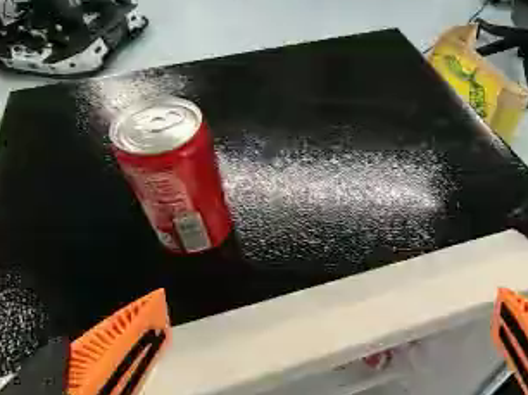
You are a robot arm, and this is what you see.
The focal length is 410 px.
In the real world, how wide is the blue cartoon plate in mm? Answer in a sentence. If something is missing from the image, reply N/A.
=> N/A
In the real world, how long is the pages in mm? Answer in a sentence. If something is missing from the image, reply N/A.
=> N/A
How wide is the can from the gripper's point of view in mm? Tell me briefly. If something is missing from the image, reply N/A.
=> About 55mm.
